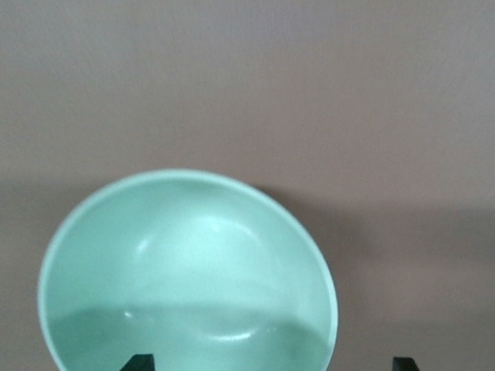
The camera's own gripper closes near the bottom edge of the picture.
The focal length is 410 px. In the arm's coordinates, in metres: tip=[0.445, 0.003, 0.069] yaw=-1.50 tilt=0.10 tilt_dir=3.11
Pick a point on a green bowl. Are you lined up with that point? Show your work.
Green bowl: at (186, 268)
Spot straight below the gripper: (285, 296)
Gap right in the image ≈ -0.058 m
Gap up in the image ≈ 0.016 m
Image right, in the arm's axes = (cos(yaw), sin(yaw)) = (cos(-1.50), sin(-1.50)) = (0.071, -0.997)
Image up, in the arm's axes = (-sin(yaw), cos(yaw)) = (0.997, 0.071)
Move = gap right × image right + gap up × image up = -0.058 × (0.071, -0.997) + 0.016 × (0.997, 0.071) = (0.012, 0.059) m
Goal = tip + move = (0.445, 0.003) + (0.012, 0.059) = (0.457, 0.062) m
Distance to move = √(0.012² + 0.059²) = 0.060 m
Lined up (within 0.02 m)? 0.060 ≥ 0.02, so no
